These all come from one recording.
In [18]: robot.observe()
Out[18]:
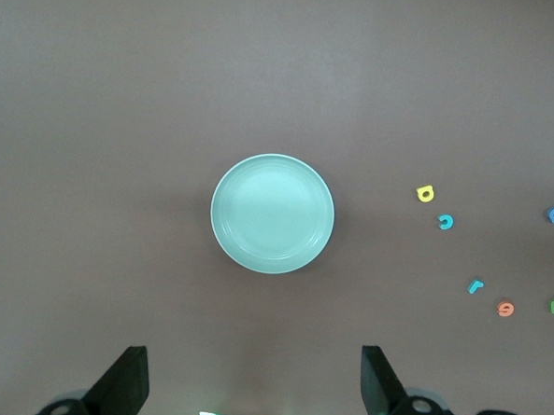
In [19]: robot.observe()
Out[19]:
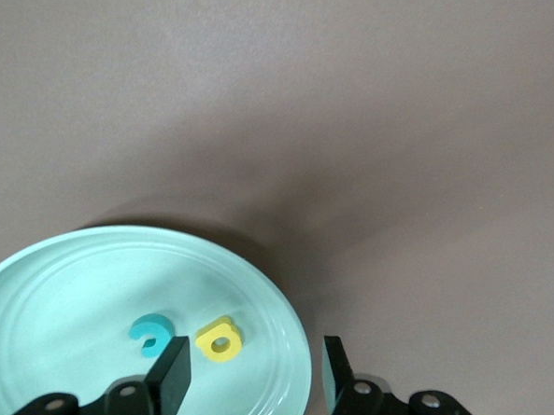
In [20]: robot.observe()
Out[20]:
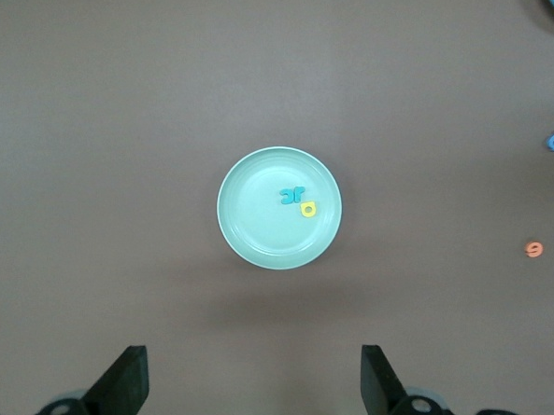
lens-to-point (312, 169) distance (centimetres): 58.1
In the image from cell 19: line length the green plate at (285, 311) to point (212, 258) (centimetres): 5.1
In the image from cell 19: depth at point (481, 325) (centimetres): 25.2
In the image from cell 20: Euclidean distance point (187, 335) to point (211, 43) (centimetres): 48.8
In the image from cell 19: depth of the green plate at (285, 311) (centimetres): 20.1
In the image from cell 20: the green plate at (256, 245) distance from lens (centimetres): 60.2
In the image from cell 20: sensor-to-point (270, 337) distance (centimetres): 63.1
